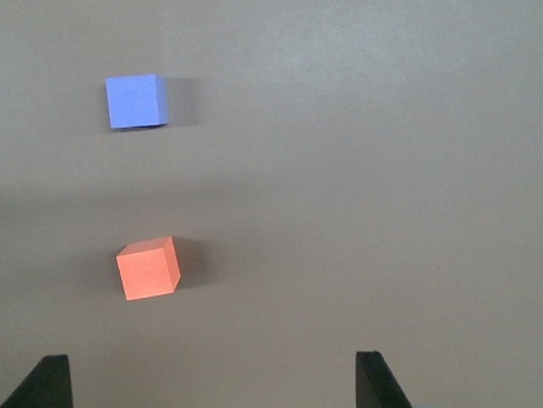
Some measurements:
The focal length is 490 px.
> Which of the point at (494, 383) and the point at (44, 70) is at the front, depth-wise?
the point at (44, 70)
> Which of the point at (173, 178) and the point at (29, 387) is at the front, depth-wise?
the point at (29, 387)
